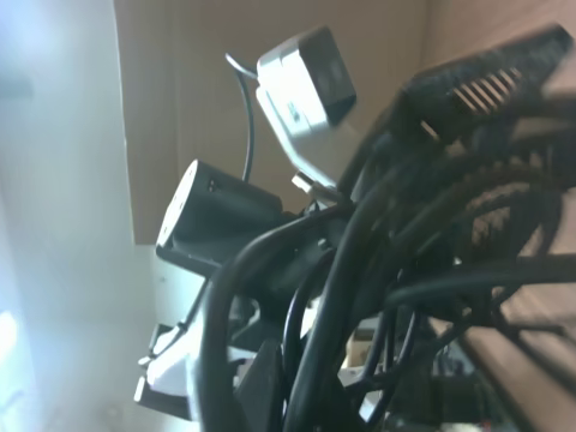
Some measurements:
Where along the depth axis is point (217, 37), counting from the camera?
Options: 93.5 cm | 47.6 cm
93.5 cm
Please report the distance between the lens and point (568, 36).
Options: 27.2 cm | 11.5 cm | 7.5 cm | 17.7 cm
17.7 cm
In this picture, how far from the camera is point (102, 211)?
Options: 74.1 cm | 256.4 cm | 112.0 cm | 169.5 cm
256.4 cm
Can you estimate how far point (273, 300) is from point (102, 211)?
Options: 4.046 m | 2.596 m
2.596 m
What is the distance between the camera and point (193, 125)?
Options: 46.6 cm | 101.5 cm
101.5 cm
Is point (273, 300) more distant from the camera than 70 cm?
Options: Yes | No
No
